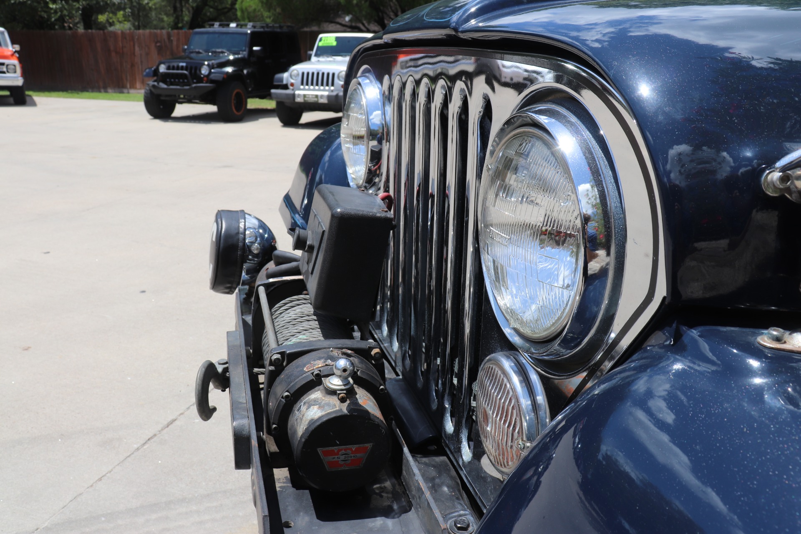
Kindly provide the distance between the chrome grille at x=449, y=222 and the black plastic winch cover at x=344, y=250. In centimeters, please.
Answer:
About 16.1 centimeters
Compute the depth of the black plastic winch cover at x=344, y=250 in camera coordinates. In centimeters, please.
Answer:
About 142.1 centimeters
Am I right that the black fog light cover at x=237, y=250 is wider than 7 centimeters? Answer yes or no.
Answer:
Yes
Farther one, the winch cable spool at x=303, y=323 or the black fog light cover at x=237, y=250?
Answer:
The black fog light cover
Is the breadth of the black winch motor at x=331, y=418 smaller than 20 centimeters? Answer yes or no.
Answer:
Yes
